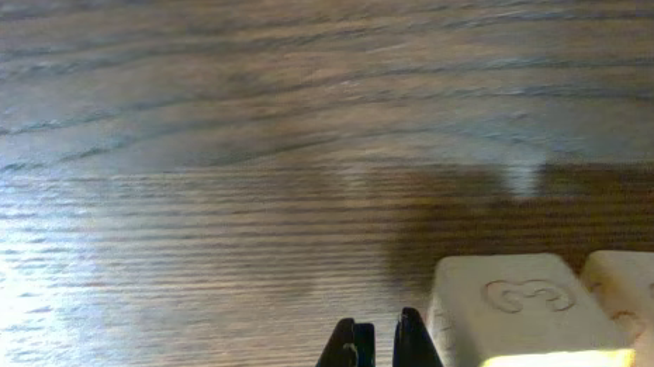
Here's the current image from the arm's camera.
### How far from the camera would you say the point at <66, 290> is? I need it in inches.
About 4.2 in.

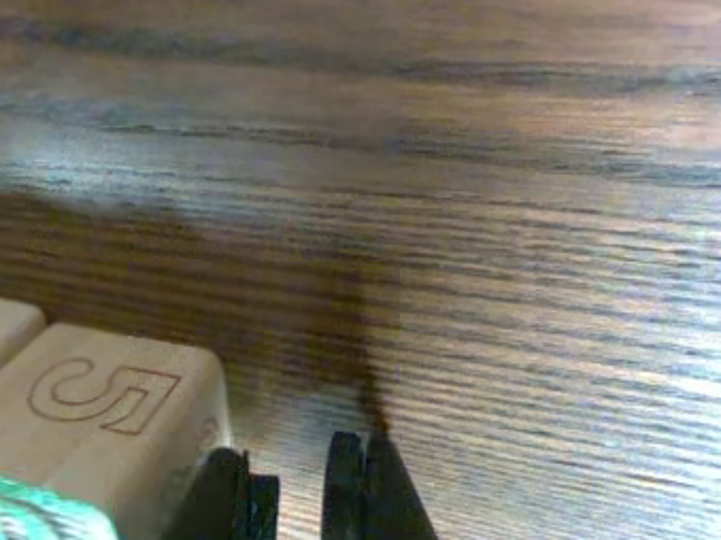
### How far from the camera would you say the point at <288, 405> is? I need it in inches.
About 3.9 in.

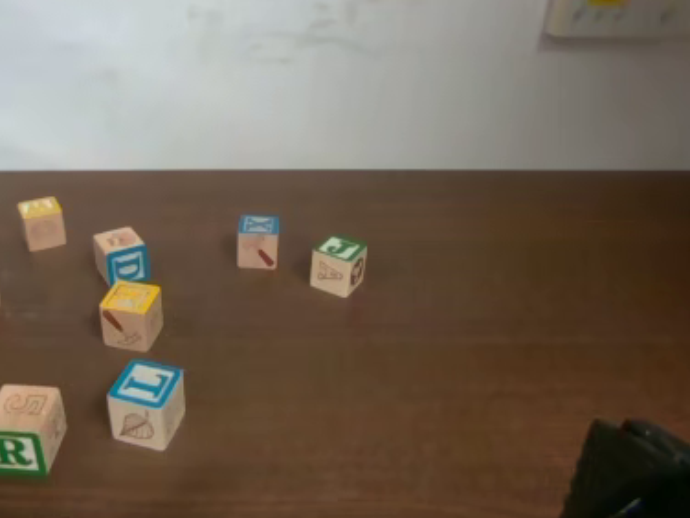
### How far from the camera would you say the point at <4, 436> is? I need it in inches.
About 10.3 in.

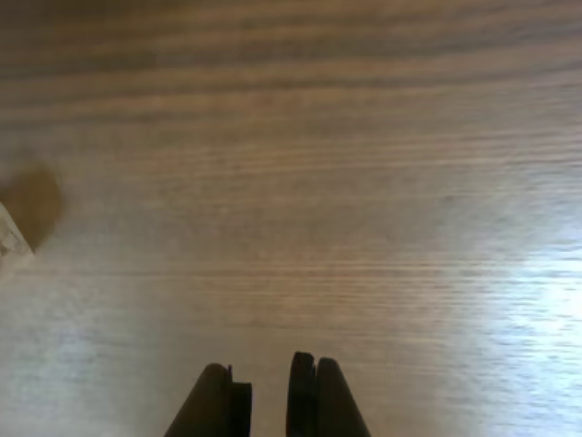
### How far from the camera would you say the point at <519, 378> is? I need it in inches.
About 8.2 in.

